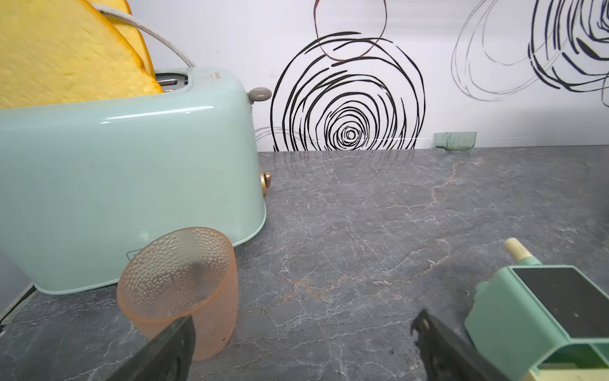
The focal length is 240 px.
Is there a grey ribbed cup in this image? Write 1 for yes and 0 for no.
0

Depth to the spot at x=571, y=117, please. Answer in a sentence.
The spot at x=571, y=117 appears at a camera distance of 19.8 in.

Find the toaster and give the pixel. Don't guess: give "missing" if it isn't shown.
x=112, y=197

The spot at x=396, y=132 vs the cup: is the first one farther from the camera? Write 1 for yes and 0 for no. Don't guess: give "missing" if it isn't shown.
1

